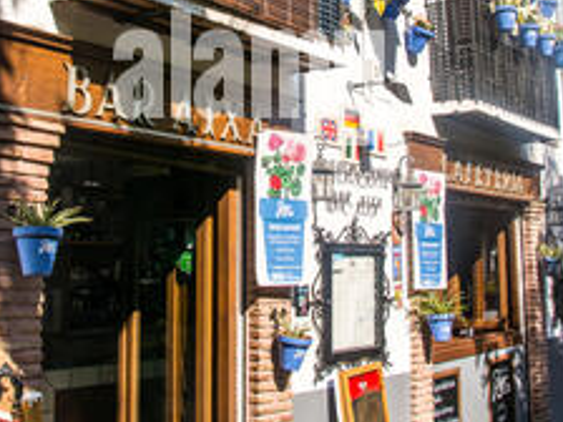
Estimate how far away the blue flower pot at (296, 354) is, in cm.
646.9
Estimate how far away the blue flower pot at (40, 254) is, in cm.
462.1
